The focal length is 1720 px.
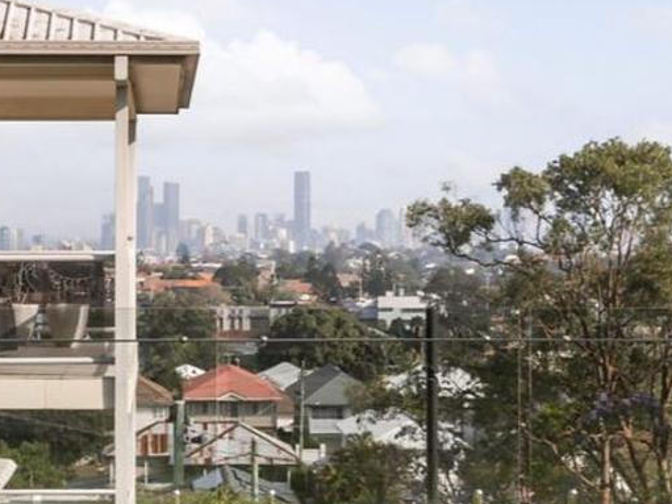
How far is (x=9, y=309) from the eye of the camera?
10372mm

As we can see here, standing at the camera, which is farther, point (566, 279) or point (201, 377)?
point (566, 279)

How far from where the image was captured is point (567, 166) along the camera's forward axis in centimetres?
1573

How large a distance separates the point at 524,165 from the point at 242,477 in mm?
7115

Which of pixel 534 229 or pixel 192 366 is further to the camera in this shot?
pixel 534 229

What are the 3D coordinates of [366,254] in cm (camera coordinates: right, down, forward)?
(30, 3, 1724)

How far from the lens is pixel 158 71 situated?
11.0 meters

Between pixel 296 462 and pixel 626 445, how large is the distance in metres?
2.02

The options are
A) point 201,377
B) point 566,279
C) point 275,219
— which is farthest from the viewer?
point 275,219

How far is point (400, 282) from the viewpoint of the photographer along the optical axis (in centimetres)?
1620

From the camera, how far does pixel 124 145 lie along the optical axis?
10.6 m

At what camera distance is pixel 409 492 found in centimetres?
1003

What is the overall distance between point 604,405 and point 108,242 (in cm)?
377

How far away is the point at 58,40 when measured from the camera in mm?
10579

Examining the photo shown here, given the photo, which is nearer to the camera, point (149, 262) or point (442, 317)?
point (442, 317)

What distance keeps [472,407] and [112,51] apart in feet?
10.1

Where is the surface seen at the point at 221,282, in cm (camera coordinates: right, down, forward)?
(-111, 29, 1666)

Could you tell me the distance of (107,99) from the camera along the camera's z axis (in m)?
12.6

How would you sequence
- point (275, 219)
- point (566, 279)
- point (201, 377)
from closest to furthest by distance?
point (201, 377) → point (566, 279) → point (275, 219)

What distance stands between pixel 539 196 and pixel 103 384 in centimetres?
677

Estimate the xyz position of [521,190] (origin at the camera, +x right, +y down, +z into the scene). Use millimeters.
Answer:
(1669, -561, 15835)

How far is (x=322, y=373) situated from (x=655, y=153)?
6.46 m

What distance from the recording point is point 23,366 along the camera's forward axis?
9.96 metres
